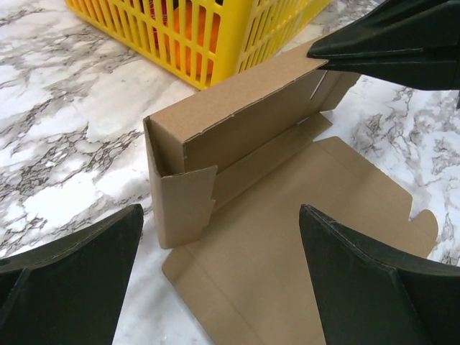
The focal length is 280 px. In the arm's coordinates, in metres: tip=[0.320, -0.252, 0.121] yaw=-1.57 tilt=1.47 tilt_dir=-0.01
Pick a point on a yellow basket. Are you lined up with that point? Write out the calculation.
Yellow basket: at (205, 41)
Going straight down, the gripper lands at: (205, 267)
Offset right in the picture ≈ -0.017 m
Offset up in the picture ≈ 0.186 m
Picture right, in the arm's axes = (cos(yaw), sin(yaw)) = (cos(-1.57), sin(-1.57)) = (0.001, -1.000)
Picture up, in the arm's axes = (-sin(yaw), cos(yaw)) = (1.000, 0.001)
Move = offset right × picture right + offset up × picture up = -0.017 × (0.001, -1.000) + 0.186 × (1.000, 0.001) = (0.186, 0.017) m
Target = tip + move = (0.320, -0.252) + (0.186, 0.017) = (0.506, -0.235) m
Length of the move = √(0.186² + 0.017²) = 0.187 m
Lined up (within 0.02 m)? 0.187 ≥ 0.02, so no
